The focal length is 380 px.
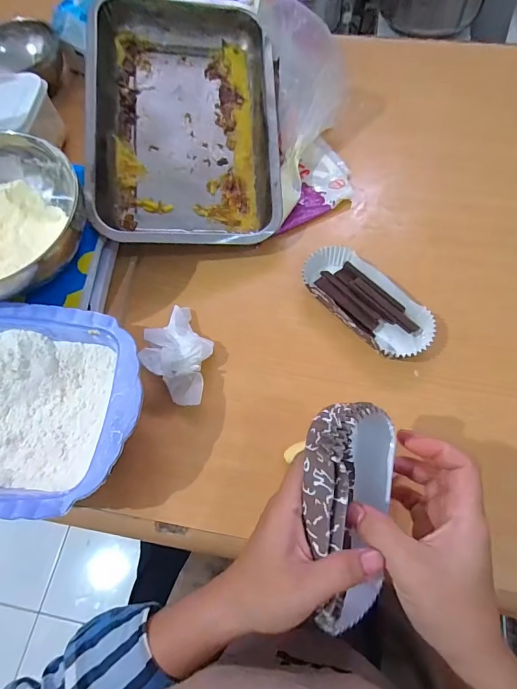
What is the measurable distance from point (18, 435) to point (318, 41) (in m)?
0.516

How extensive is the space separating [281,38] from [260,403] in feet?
1.354

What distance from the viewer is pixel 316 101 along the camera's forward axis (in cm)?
47.5

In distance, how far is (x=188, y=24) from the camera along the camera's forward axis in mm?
504

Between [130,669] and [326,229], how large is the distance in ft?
1.459

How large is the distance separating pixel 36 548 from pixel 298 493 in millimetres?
1329

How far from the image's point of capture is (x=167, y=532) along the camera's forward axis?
0.334 meters

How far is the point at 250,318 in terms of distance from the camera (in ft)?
1.390

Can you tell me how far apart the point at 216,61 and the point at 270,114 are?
0.115 meters

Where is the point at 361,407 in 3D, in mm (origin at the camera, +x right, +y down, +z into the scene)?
(65, 40, 237)

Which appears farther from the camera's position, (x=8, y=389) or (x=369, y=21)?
(x=369, y=21)

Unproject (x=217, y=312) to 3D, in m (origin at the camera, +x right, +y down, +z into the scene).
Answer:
(-0.044, -0.034, 0.429)

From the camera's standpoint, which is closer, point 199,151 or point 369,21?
point 199,151

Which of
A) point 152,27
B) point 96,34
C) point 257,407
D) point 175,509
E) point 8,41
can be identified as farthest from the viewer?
point 8,41

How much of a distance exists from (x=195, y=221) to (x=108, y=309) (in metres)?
0.139

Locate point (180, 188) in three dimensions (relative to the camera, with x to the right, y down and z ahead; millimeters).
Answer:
(-89, -179, 462)

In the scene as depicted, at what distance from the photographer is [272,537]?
0.240 metres

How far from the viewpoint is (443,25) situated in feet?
4.499

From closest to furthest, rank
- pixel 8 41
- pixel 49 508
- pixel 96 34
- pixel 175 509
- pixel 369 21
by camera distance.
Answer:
1. pixel 49 508
2. pixel 175 509
3. pixel 96 34
4. pixel 8 41
5. pixel 369 21

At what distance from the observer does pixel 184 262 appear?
450 mm

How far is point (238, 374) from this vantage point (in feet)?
1.287

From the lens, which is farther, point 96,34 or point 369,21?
point 369,21

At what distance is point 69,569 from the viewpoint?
3.330 ft
